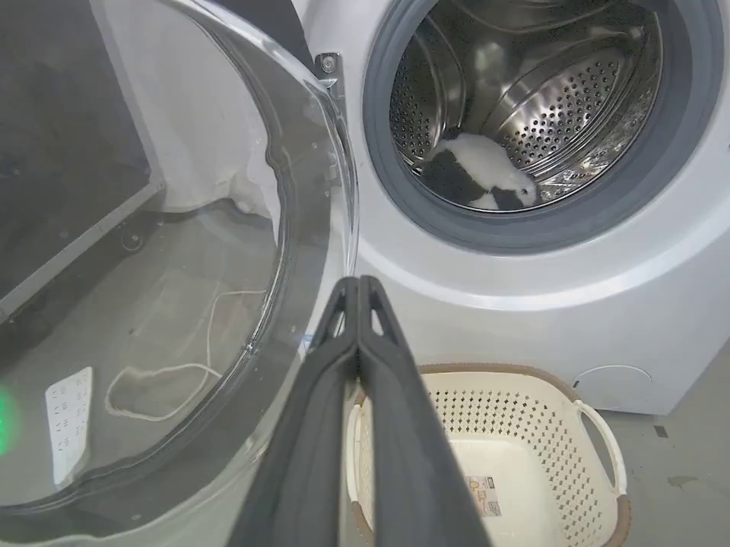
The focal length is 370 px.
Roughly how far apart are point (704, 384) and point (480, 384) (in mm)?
450

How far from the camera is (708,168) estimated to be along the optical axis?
36.4 cm

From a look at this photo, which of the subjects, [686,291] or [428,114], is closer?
[686,291]

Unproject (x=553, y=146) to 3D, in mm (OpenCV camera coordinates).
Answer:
(343, -232, 668)

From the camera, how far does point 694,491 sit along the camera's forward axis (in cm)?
51.7

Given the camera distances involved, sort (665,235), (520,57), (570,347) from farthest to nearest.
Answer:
(520,57) → (570,347) → (665,235)

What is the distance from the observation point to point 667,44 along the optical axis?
324 mm

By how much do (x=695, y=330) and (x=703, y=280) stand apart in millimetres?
86

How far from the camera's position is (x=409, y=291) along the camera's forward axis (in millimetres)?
510

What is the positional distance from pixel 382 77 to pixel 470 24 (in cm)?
38.5

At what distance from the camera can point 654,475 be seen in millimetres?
542

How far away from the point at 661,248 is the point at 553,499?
0.360 metres

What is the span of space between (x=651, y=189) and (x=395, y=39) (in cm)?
31.0

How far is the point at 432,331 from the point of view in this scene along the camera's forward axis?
0.550m

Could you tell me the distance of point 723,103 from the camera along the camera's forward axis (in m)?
0.328

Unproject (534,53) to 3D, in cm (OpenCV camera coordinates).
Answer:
(29.8, -38.8, 63.5)

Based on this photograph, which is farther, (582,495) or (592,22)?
(592,22)

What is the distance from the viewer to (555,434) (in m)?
0.517

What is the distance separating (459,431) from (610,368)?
24.2cm

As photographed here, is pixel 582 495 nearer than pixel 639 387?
Yes

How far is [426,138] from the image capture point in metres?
0.679

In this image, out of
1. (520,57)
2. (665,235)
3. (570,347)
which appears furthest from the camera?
(520,57)

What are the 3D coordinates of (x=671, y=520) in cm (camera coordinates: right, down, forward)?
(41.8, 33.9, 49.3)
